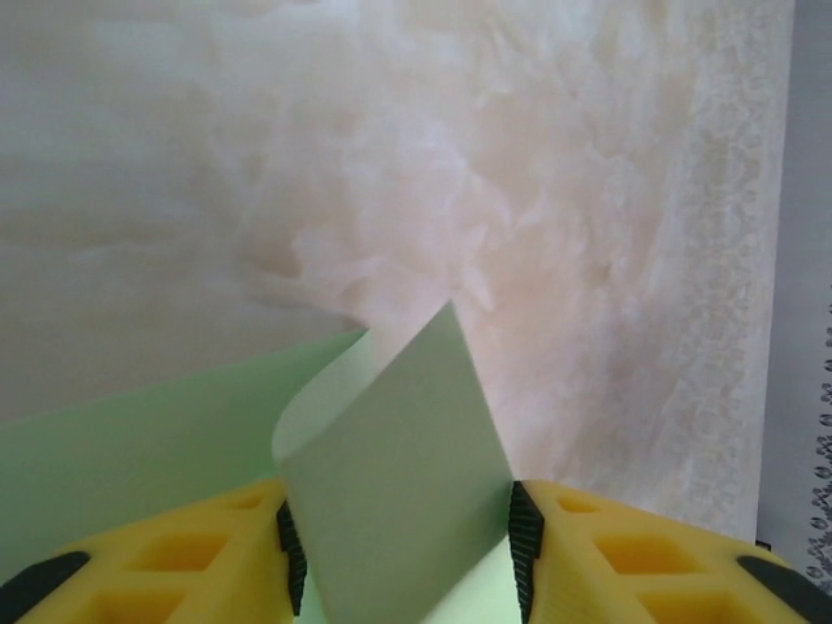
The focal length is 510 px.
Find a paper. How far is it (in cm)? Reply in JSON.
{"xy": [397, 473], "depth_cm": 8.3}
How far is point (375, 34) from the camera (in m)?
0.115
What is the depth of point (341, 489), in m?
0.077
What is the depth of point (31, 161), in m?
0.073
